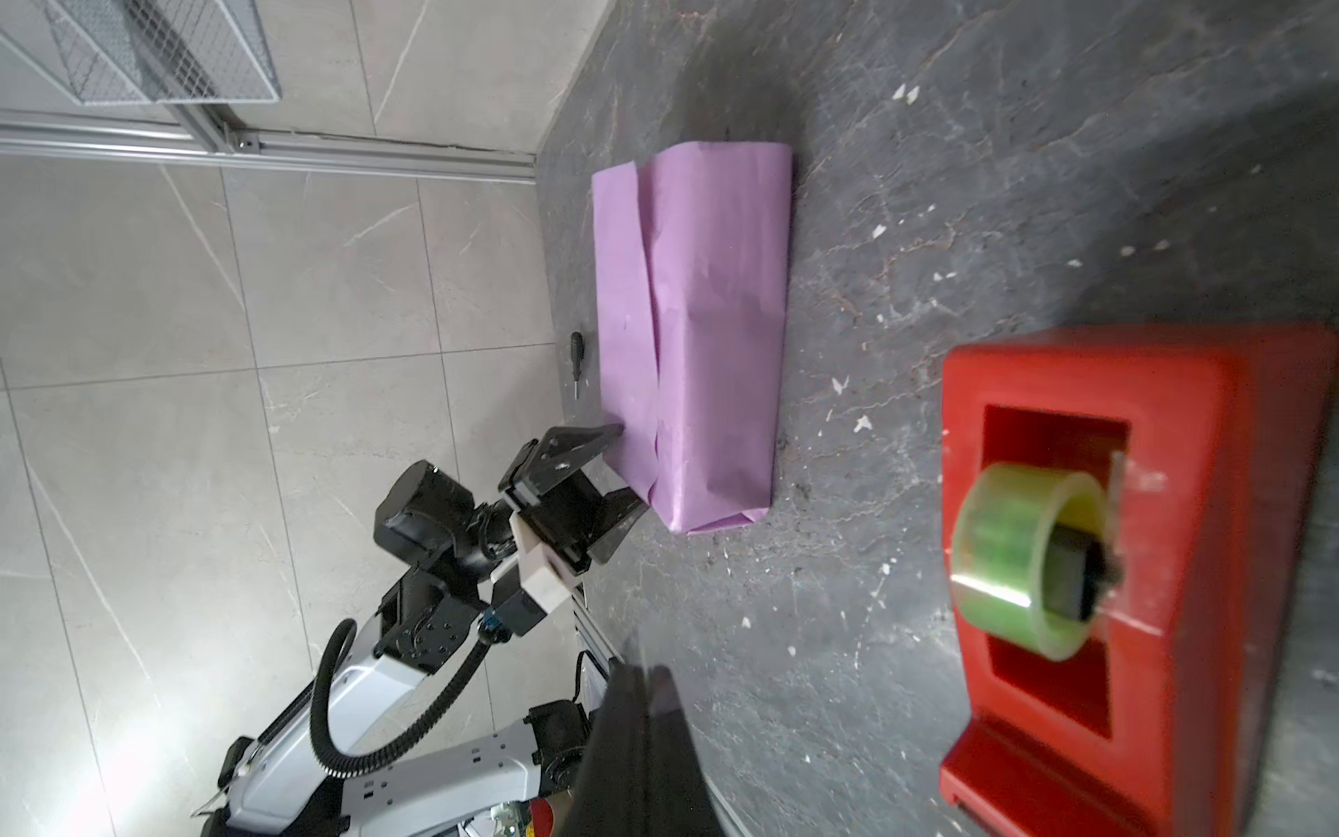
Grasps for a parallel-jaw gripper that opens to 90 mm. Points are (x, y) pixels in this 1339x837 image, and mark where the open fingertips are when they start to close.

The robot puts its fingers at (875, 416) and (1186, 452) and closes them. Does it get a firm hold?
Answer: No

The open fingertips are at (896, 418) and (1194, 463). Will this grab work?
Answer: No

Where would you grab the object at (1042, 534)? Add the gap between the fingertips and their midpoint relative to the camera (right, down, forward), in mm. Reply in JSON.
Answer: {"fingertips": [[911, 525], [1128, 608]], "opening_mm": 52, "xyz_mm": [101, 37, 131]}

